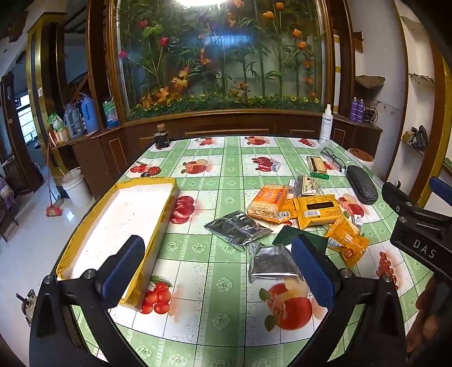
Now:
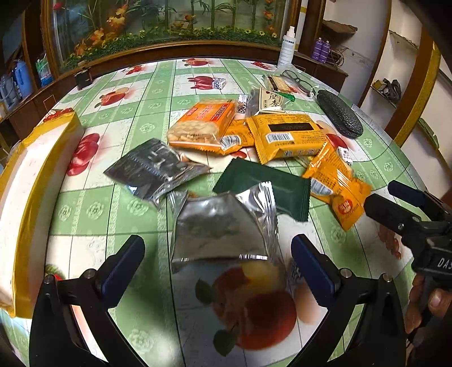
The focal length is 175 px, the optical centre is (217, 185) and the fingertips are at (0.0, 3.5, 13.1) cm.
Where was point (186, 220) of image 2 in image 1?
[260, 256]
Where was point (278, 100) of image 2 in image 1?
[314, 184]
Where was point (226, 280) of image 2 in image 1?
[275, 289]
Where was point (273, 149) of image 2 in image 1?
[307, 221]
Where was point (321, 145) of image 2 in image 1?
[336, 216]
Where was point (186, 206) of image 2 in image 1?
[260, 249]
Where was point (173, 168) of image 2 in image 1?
[252, 230]
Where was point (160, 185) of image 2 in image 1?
[246, 238]
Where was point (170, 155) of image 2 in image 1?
[250, 222]
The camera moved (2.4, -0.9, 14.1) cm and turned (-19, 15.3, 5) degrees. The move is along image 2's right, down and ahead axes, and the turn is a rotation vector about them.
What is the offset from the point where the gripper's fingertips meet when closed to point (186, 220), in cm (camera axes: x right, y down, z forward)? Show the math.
In image 1: (260, 256)
Lens distortion: too large to triangulate
Depth ≈ 13.0 cm
Right of the camera = (x - centre x) × depth / focal length = (186 - 217) × 13.0 / 175 = -2.3 cm
Down from the camera = (y - centre y) × depth / focal length = (220 - 185) × 13.0 / 175 = 2.6 cm
From the fingertips = (right, down, depth) - fingertips = (-2.3, 2.6, 13.0) - (0.0, 3.5, 13.1) = (-2.3, -0.9, -0.1) cm
Between the fingers? maybe
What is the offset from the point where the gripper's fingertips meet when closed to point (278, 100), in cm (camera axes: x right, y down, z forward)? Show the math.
In image 1: (314, 184)
Lens distortion: too large to triangulate
Depth ≈ 22.7 cm
Right of the camera ≈ 9.1 cm
Down from the camera ≈ -12.7 cm
From the fingertips = (right, down, depth) - fingertips = (9.1, -12.7, 22.7) - (0.0, 3.5, 13.1) = (9.1, -16.2, 9.6) cm
Between the fingers? no
